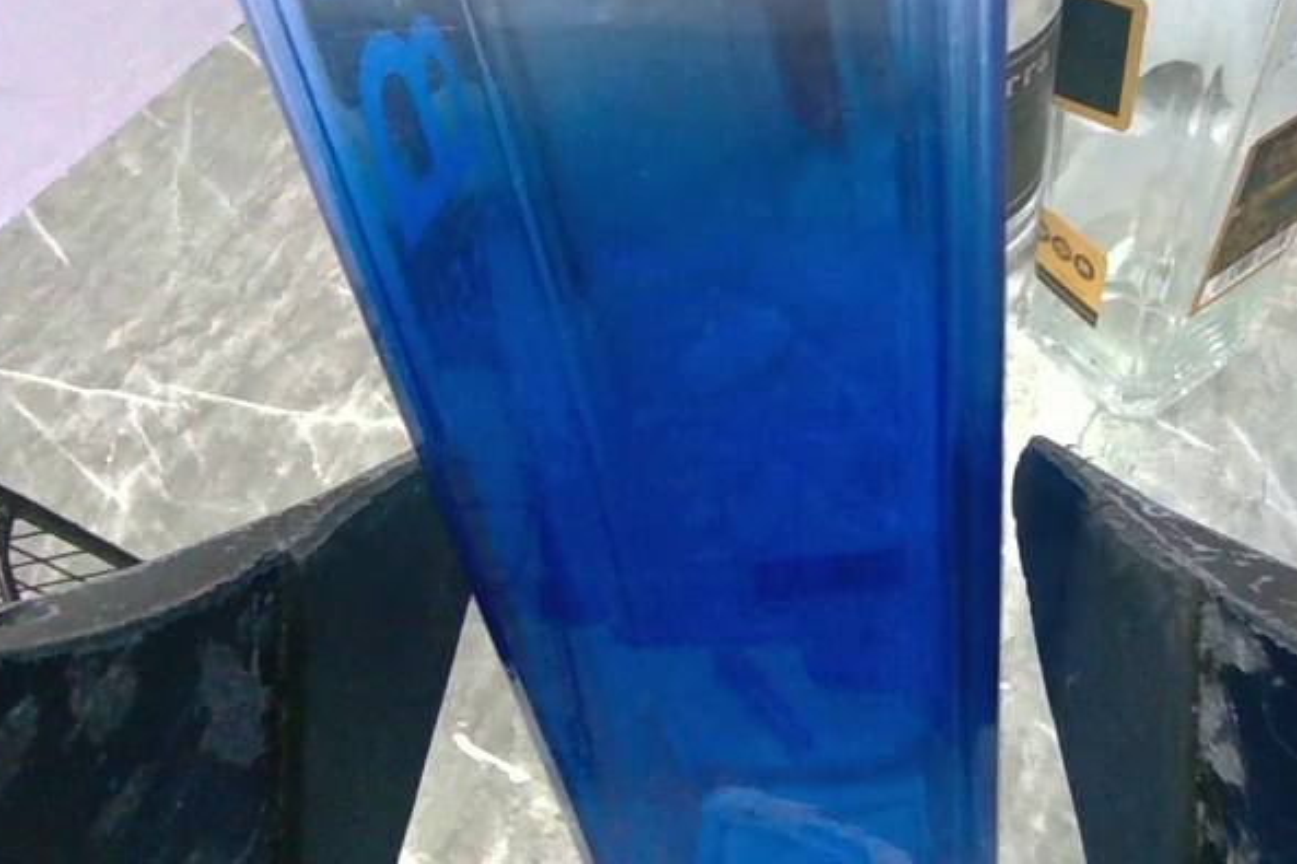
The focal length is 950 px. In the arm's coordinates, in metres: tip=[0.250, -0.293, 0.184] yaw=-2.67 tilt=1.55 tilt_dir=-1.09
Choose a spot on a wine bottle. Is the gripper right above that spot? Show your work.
Wine bottle: at (714, 252)
Going straight down, the gripper lands at: (748, 455)
Error right in the image ≈ 0.008 m (as if seen from straight overhead; perspective puts the point's pixel left of the landing spot)
Error up in the image ≈ -0.015 m (as if seen from straight overhead; perspective puts the point's pixel above the landing spot)
Image right, in the arm's axes = (cos(yaw), sin(yaw)) = (cos(-2.67), sin(-2.67)) = (-0.891, -0.454)
Image up, in the arm's axes = (-sin(yaw), cos(yaw)) = (0.454, -0.891)
Move = error right × image right + error up × image up = 0.008 × (-0.891, -0.454) + (-0.015) × (0.454, -0.891) = (-0.014, 0.010) m
Target = tip + move = (0.250, -0.293) + (-0.014, 0.010) = (0.236, -0.283) m
Length of the move = √((-0.014)² + 0.010²) = 0.017 m
Lined up (within 0.02 m)? 0.017 < 0.02, so yes
